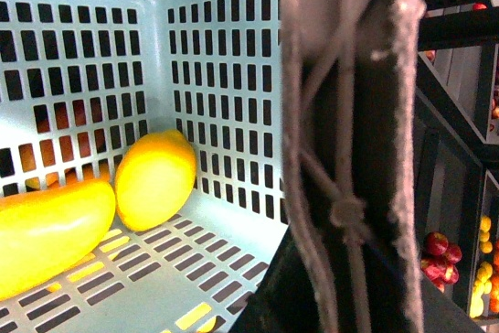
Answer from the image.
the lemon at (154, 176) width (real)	8.1 centimetres
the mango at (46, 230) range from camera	23.6 centimetres
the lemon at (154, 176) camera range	29.3 centimetres
